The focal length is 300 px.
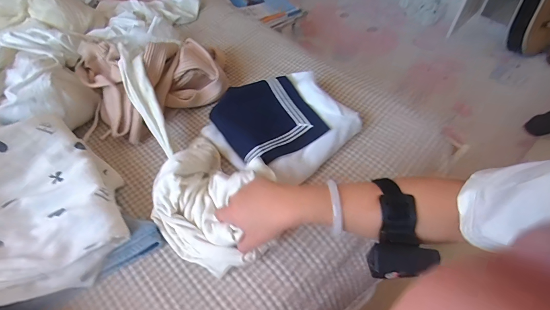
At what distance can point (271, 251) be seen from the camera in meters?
0.438

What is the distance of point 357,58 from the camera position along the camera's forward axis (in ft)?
4.452

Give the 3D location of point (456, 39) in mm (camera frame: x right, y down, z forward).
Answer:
(756, -481, 1244)

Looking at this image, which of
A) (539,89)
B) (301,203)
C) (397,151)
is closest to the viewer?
(301,203)

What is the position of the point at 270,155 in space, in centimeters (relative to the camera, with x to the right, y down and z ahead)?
(-0.7, 0.1, 49.4)

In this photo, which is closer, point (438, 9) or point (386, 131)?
point (386, 131)

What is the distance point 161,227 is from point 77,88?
34.2cm

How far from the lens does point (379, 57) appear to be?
1325mm

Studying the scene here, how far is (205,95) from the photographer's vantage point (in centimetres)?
62.0

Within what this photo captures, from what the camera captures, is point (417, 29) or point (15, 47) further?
point (417, 29)

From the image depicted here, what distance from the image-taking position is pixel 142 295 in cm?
40.8

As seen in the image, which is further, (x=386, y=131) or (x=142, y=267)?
(x=386, y=131)

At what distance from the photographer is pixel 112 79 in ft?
1.853

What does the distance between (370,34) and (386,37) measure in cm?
7.4

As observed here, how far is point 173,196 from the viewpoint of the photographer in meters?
0.438

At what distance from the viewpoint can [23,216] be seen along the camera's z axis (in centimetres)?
42.3

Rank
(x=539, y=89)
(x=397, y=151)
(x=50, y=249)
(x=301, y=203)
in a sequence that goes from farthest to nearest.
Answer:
(x=539, y=89) → (x=397, y=151) → (x=50, y=249) → (x=301, y=203)

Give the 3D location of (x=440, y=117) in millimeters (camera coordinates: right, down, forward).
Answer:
(621, -141, 1120)

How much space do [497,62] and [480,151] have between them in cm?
39.4

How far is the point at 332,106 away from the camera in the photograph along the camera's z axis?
1.809ft

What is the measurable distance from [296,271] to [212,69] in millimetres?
417

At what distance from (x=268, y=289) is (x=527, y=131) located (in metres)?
1.133

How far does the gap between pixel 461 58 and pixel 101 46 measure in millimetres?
1345
